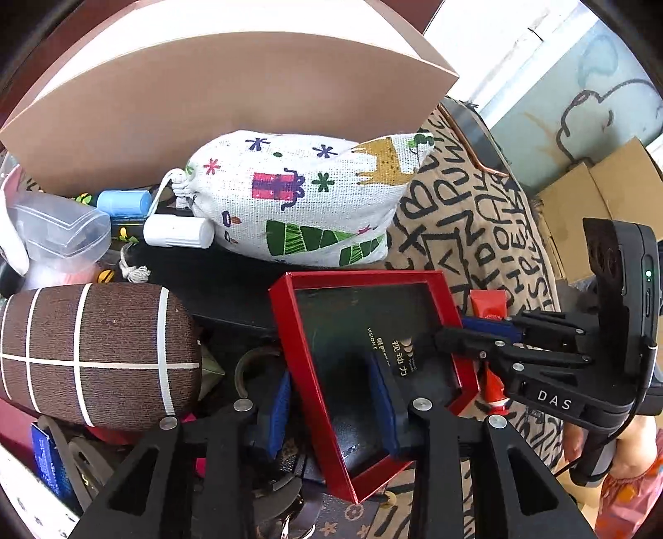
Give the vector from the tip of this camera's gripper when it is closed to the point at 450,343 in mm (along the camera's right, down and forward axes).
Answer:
(79, 1, 26)

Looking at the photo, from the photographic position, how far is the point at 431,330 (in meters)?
0.164

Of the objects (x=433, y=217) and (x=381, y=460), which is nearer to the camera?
(x=381, y=460)

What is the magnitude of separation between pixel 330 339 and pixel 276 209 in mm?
61

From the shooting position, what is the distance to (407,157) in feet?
0.328

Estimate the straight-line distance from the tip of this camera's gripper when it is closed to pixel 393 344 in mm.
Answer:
35

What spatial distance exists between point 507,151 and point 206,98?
761 millimetres

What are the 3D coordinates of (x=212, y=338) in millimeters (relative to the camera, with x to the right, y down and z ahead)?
(-66, 26, 128)

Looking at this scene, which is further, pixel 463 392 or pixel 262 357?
pixel 463 392

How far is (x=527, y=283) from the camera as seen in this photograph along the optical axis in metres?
0.219

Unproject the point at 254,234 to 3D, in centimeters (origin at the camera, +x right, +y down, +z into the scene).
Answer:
(-3.5, -2.5, 10.8)

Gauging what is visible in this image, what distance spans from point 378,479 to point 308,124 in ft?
0.590

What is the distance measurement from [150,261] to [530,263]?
0.349 meters

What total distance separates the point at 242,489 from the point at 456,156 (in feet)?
1.062

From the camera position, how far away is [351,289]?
0.424 feet

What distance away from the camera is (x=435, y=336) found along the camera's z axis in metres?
0.163

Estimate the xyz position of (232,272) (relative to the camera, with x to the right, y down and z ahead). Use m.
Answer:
(-0.051, -0.009, 0.124)

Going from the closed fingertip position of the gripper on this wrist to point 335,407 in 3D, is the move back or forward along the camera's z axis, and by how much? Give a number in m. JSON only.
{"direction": "back", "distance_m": 0.027}

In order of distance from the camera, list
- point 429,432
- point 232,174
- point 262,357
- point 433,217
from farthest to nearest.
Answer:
point 433,217, point 262,357, point 232,174, point 429,432

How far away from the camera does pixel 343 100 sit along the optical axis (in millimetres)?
102

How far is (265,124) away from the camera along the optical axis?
110mm

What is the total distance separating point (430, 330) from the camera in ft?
0.536

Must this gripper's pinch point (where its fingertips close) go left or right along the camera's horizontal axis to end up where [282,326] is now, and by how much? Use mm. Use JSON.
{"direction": "left", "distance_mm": 20}

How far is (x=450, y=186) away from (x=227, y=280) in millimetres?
222

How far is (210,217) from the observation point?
4.16 inches

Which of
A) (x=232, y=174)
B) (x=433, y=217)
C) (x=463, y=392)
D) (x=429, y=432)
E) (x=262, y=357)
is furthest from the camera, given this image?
(x=433, y=217)

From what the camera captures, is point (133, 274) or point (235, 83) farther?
point (133, 274)
